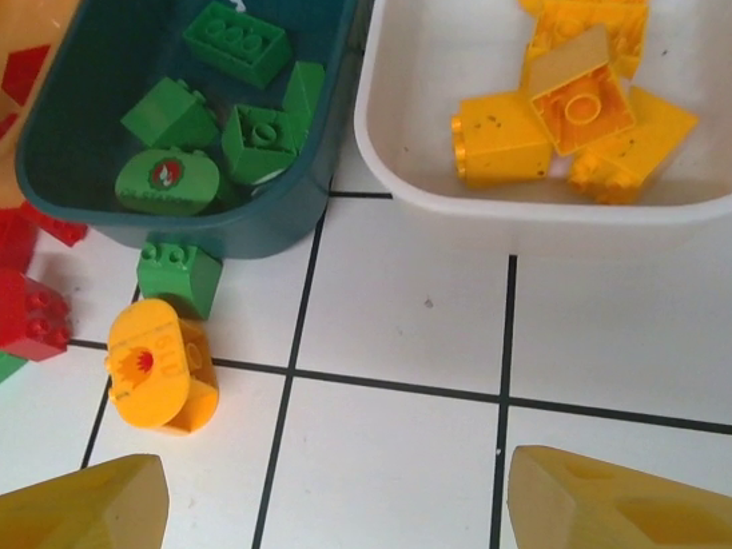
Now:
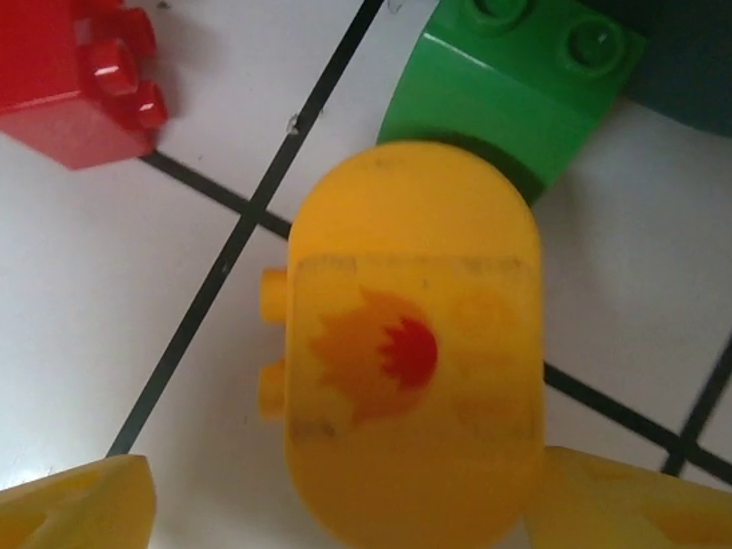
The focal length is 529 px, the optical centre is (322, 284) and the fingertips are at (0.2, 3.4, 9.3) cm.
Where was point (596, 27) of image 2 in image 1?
[175, 250]
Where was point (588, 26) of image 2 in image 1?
[173, 251]
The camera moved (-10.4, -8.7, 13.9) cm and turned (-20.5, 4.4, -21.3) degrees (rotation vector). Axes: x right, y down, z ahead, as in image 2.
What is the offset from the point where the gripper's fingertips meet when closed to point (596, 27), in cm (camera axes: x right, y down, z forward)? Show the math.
Match in image 1: (175, 250)
Lens distortion: small
Corrected for the turn = (175, 250) rotated by (20.5, -4.4, 21.3) degrees = (175, -22)
Shift in x = 175 - 596 = -421 px
Pixels from centre = 175 - 322 = -147 px
Depth = (focal length × move right - pixels from centre × move ahead) / shift = (529 × (-10.4) - (-147) × 13.9) / (-421) = (-5501.6 - (-2043.3)) / (-421) = -3458.3 / (-421) = 8.2 cm
Right of the camera = (x - centre x) × depth / focal length = (596 - 322) × 8.2 / 529 = 4.2 cm
Down from the camera = (y - centre y) × depth / focal length = (27 - 284) × 8.2 / 529 = -4.0 cm
From the fingertips = (right, down, depth) - fingertips = (4.2, -4.0, 8.2) - (0.2, 3.4, 9.3) = (4.0, -7.4, -1.1) cm
Would closing now pinch that exact spot? no
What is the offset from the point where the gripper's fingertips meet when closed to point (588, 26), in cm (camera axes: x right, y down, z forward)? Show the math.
Match in image 1: (173, 251)
Lens distortion: small
Corrected for the turn = (173, 251) rotated by (20.5, -4.4, 21.3) degrees = (173, -22)
Shift in x = 173 - 588 = -415 px
Pixels from centre = 173 - 322 = -149 px
Depth = (focal length × move right - pixels from centre × move ahead) / shift = (529 × (-10.4) - (-149) × 13.9) / (-415) = (-5501.6 - (-2071.1)) / (-415) = -3430.5 / (-415) = 8.3 cm
Right of the camera = (x - centre x) × depth / focal length = (588 - 322) × 8.3 / 529 = 4.2 cm
Down from the camera = (y - centre y) × depth / focal length = (26 - 284) × 8.3 / 529 = -4.0 cm
From the fingertips = (right, down, depth) - fingertips = (4.2, -4.0, 8.3) - (0.2, 3.4, 9.3) = (4.0, -7.4, -1.0) cm
Would closing now pinch that exact spot? no
